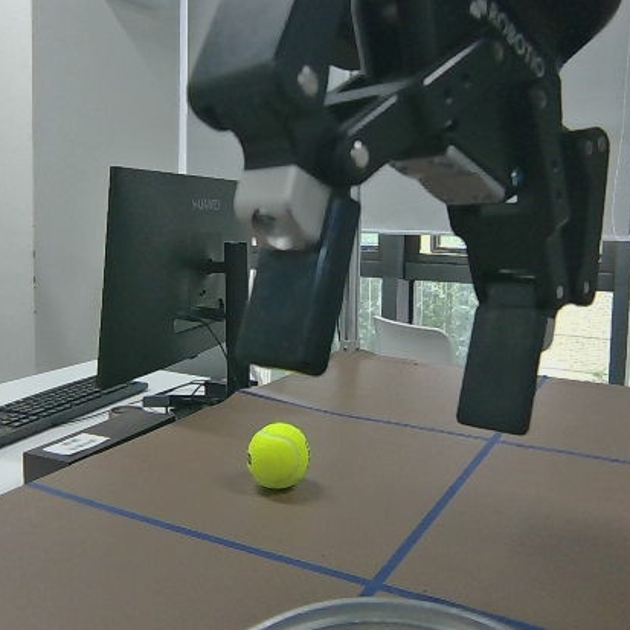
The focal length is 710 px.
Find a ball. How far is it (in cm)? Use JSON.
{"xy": [279, 453], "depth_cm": 72.5}
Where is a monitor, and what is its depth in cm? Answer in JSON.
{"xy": [174, 287], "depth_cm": 114.0}
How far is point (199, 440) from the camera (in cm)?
88.2
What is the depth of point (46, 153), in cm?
222.7
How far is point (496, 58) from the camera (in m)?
0.195
